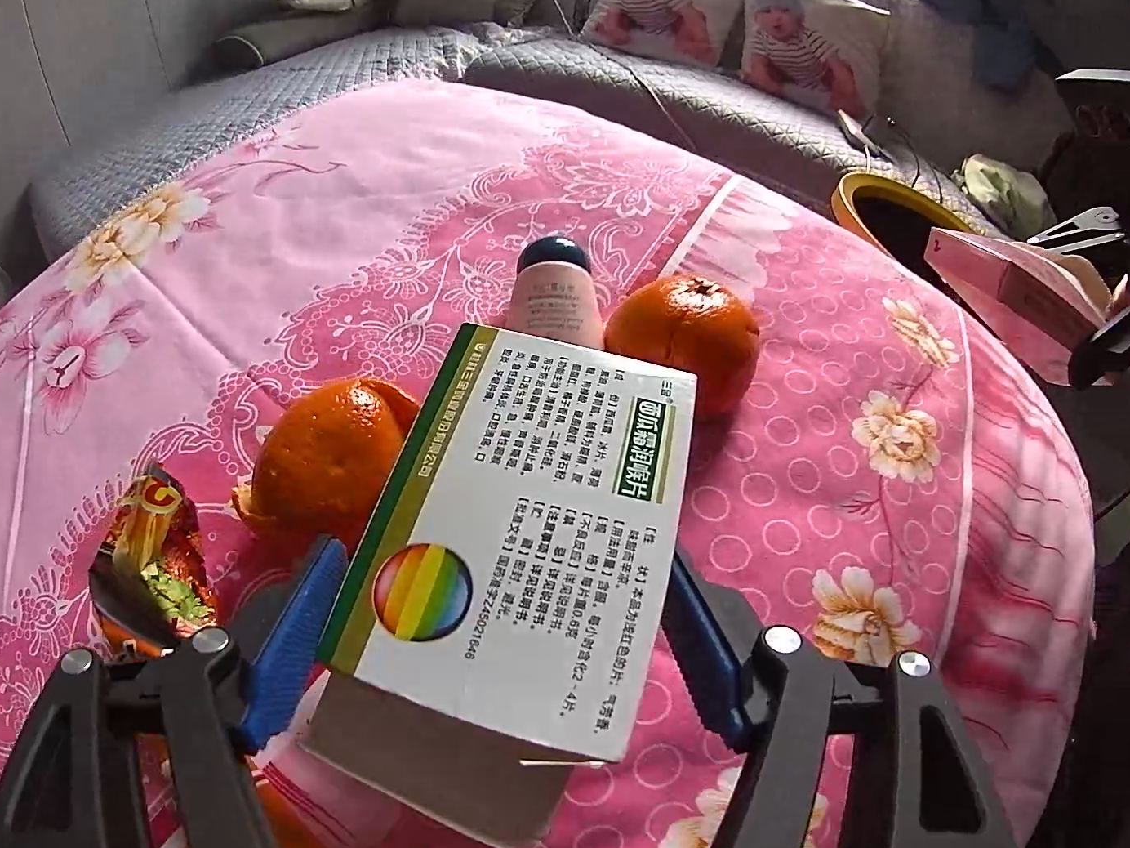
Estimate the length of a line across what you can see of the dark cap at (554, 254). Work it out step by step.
Actual span ~ 2.9 cm
Endpoints: (520, 255), (586, 254)
Span in pixels = sqrt((586 - 520)**2 + (255 - 254)**2) = 66 px
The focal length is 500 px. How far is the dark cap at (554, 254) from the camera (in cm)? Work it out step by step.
Depth = focal length * actual span / span in pixels = 500 * 2.9 / 66 = 22.0 cm
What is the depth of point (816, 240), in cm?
24.9
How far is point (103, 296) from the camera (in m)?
0.248
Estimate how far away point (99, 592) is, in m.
0.106
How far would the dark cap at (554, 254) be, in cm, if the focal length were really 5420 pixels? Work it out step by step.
Depth = focal length * actual span / span in pixels = 5420 * 2.9 / 66 = 238.2 cm
